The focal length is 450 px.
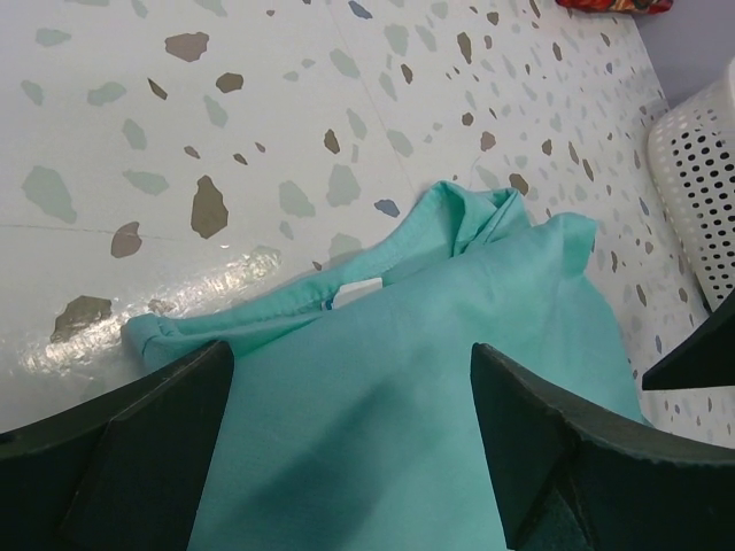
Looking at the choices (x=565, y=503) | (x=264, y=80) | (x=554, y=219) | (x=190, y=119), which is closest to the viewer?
(x=565, y=503)

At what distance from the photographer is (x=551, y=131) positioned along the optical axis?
14.07 inches

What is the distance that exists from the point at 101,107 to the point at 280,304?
0.312 feet

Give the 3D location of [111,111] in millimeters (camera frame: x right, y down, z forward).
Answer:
(-95, -60, 160)

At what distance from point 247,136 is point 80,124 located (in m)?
0.061

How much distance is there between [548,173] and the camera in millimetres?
339

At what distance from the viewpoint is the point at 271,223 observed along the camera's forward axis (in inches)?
7.41

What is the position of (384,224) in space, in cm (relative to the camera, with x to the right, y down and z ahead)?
(0.5, -2.8, 22.6)

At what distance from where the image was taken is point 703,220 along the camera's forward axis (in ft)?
1.455

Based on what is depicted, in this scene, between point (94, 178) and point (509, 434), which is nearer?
point (509, 434)

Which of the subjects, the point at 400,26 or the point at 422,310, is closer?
the point at 422,310

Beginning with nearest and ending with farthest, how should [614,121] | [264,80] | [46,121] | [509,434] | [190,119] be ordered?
[509,434]
[46,121]
[190,119]
[264,80]
[614,121]

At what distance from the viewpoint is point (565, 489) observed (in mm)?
77

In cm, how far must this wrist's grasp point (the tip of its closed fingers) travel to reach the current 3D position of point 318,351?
1.6

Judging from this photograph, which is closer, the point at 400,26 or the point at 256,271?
the point at 256,271

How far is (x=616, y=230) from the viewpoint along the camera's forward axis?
15.31 inches

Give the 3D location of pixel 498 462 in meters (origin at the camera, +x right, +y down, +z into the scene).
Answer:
(0.032, 0.047, 0.116)

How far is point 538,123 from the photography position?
347mm

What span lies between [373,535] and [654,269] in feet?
1.273

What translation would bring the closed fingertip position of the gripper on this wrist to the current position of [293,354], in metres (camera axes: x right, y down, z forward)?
(-0.020, 0.002, 0.008)

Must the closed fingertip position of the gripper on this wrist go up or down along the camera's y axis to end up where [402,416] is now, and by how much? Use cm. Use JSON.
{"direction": "down", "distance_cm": 2.8}

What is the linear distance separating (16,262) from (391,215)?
0.154 metres

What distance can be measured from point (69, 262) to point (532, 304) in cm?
19.5

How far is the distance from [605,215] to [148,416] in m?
0.390

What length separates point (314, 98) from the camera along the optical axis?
21.7 centimetres

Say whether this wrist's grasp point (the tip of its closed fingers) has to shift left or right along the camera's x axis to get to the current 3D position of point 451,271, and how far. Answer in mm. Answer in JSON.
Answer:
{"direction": "right", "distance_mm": 43}

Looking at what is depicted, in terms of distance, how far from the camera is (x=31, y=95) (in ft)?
0.478
